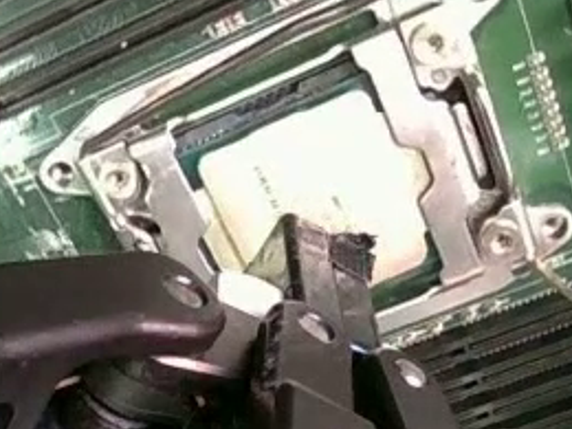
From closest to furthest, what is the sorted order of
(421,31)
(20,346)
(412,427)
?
(20,346) < (412,427) < (421,31)

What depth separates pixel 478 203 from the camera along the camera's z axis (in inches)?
7.55

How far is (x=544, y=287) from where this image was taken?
0.671 ft

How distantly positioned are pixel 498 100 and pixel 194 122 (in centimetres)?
6.3

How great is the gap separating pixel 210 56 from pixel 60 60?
3.0 cm

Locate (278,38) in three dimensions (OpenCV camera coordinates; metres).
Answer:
(-0.002, -0.035, 0.179)

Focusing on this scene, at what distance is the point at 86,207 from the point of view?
19.3 centimetres

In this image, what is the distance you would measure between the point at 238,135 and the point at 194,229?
23 mm

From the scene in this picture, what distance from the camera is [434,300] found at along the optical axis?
203 millimetres

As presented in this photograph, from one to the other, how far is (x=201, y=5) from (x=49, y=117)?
0.04m

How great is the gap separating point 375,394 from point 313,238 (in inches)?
1.70

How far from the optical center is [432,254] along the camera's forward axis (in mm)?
195

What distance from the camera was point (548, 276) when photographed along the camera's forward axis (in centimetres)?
19.0

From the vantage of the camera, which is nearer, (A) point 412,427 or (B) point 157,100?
(A) point 412,427

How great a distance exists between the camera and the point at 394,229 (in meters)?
0.19

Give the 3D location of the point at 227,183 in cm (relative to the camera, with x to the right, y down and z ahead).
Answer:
(-1.2, -0.6, 18.4)

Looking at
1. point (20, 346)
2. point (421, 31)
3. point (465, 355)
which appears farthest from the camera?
point (465, 355)

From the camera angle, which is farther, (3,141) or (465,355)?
(465,355)

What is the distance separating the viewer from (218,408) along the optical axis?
0.11 m

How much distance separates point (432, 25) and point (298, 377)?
0.298ft

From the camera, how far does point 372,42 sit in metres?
0.17

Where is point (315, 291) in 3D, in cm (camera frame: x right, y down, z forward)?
(0.5, 1.2, 14.0)

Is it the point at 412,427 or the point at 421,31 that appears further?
the point at 421,31
